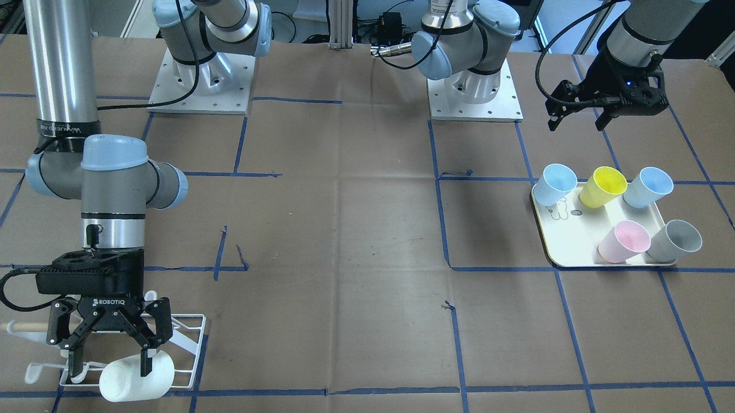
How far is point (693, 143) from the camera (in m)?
1.085
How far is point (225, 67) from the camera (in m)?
1.064
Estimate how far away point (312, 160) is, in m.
0.992
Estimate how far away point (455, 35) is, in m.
0.874
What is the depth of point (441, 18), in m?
0.867
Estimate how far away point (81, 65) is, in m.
0.589
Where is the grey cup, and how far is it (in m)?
(677, 238), 0.882 m
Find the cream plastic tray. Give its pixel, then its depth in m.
(572, 232), 0.922 m
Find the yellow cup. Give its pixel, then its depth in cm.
(606, 183), 94.5 cm
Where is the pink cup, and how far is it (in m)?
(628, 238), 0.877 m
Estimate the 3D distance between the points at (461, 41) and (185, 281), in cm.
78.6
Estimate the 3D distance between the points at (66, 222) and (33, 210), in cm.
8.8
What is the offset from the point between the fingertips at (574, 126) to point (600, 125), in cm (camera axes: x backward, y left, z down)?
0.8, -4.4, 0.1
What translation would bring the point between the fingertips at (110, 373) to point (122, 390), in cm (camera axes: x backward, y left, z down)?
-4.2, 1.0, 4.3
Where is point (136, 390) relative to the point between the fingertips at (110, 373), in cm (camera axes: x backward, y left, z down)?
-5.3, -0.5, 4.7
